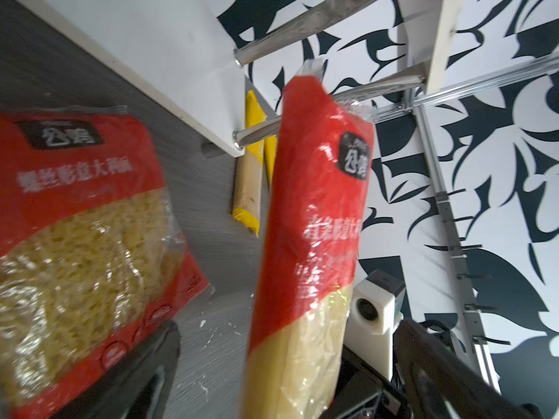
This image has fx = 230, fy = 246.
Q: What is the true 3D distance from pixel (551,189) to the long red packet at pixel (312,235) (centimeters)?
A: The distance is about 89.9 cm.
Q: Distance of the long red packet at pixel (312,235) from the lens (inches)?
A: Estimated at 4.9 in.
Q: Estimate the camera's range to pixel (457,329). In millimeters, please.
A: Somewhere near 674 mm.
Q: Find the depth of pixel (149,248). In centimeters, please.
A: That's 23.8 cm.
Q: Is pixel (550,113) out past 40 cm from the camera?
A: Yes
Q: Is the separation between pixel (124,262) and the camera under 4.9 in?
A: No
